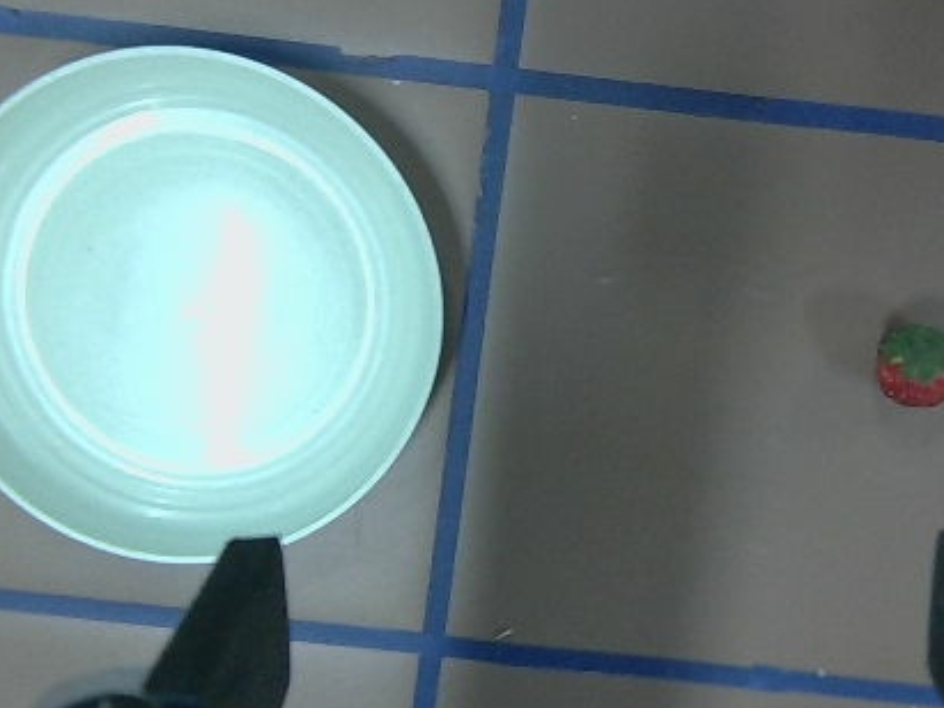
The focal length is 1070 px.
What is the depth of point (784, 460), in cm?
44.6
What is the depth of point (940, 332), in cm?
41.5
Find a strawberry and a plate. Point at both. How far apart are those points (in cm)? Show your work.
Strawberry: pixel (919, 368), depth: about 40.8 cm
Plate: pixel (180, 293), depth: about 42.5 cm
Gap in the image plane: about 28.8 cm
Depth gap = 42.5 - 40.8 = 1.7 cm
Distance = sqrt(gap in the image plane^2 + depth gap^2) = sqrt(28.8^2 + 1.7^2) = 28.9 cm
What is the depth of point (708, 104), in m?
0.418
